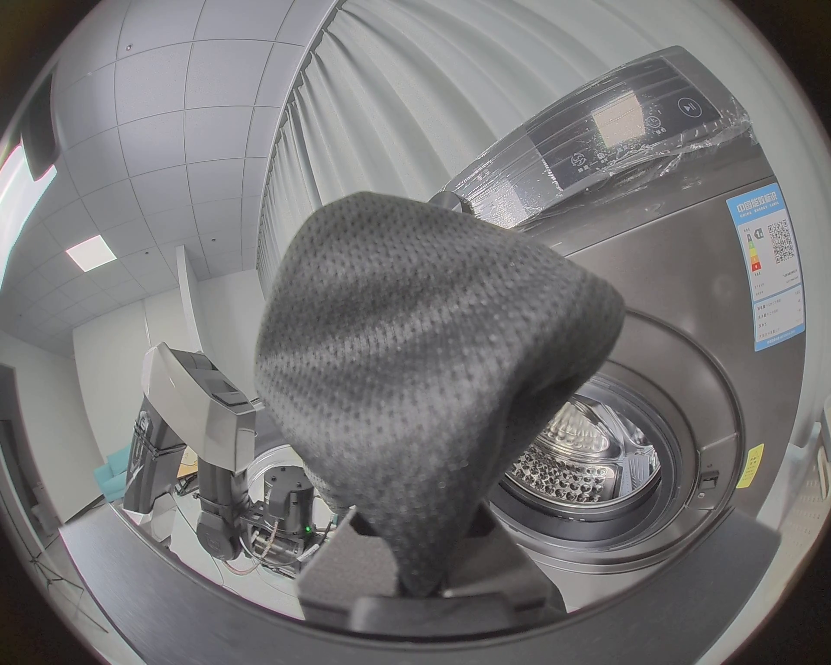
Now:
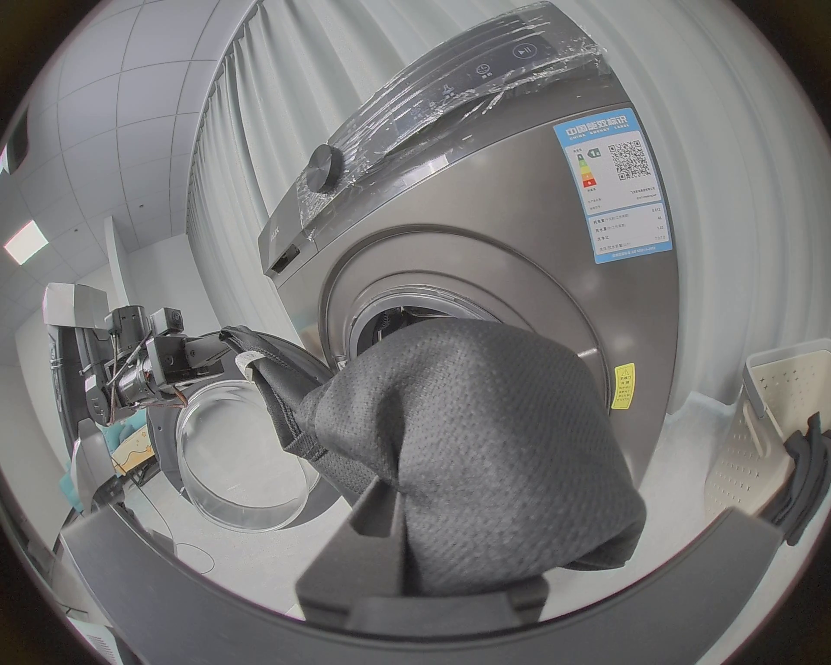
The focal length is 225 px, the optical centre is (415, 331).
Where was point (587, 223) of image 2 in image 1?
[752, 309]
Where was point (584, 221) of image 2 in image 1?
[751, 308]
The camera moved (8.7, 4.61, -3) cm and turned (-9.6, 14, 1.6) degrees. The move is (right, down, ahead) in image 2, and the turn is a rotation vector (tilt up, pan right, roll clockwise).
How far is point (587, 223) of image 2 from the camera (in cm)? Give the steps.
Match in image 1: (752, 309)
Lens distortion: too large to triangulate
Depth ≈ 13.5 cm
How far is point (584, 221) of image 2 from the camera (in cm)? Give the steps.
Match in image 1: (751, 308)
Lens distortion: too large to triangulate
Depth ≈ 13.5 cm
